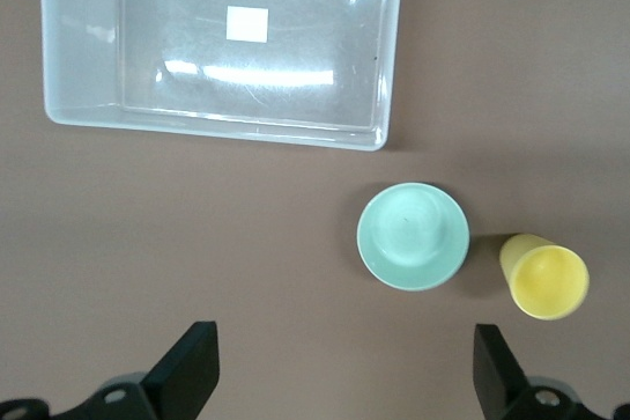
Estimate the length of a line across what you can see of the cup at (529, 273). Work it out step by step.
Actual size: about 9.2 cm
Edge pixels: (499, 260), (584, 297)
Size in pixels = sqrt((584 - 499)^2 + (297 - 260)^2) = 93 px
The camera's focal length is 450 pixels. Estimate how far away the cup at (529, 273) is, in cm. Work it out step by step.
Depth = focal length * actual size / size in pixels = 450 * 9.2 / 93 = 44.5 cm
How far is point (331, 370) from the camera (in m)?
0.555
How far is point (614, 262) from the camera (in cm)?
52.6
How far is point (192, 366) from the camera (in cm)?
13.1
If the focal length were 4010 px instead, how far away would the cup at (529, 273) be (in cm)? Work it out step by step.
Depth = focal length * actual size / size in pixels = 4010 * 9.2 / 93 = 396.7 cm
